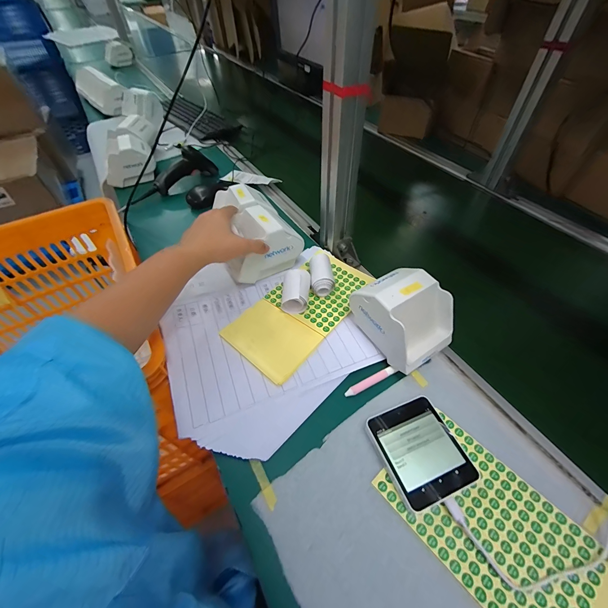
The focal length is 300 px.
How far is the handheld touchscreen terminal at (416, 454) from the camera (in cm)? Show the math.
Edges: (394, 407), (447, 498)
True size ≈ 11.6 cm
Size in the image = sqrt((447 - 394)^2 + (498 - 407)^2) = 105 px
Depth = focal length * true size / size in the image = 300 * 11.6 / 105 = 33.1 cm
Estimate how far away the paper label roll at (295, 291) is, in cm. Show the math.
Edges: (298, 268), (293, 315)
True size ≈ 7.1 cm
Size in the image = sqrt((298 - 293)^2 + (315 - 268)^2) = 47 px
Depth = focal length * true size / size in the image = 300 * 7.1 / 47 = 45.3 cm
